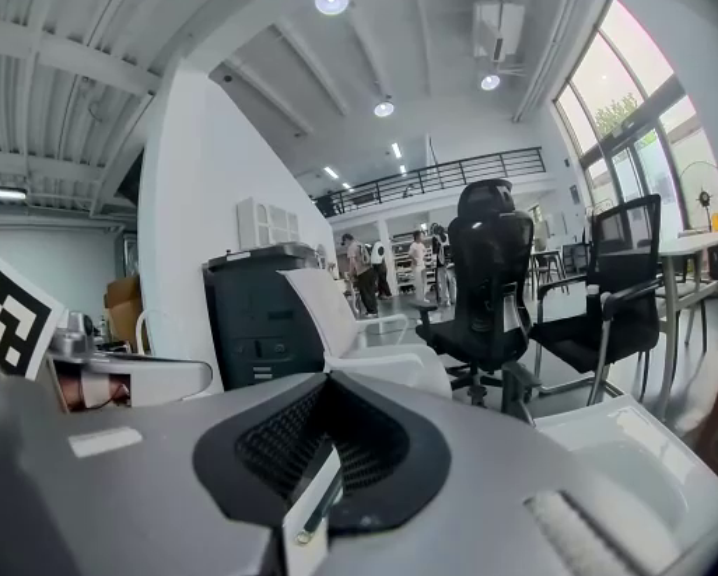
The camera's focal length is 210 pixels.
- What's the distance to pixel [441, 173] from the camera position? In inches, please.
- 202.4 in
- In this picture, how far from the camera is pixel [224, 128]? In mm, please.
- 1822 mm
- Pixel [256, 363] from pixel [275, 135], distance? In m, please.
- 6.320 m
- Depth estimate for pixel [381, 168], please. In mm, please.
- 5951 mm
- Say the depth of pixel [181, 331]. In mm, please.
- 733 mm
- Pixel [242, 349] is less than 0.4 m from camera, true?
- no
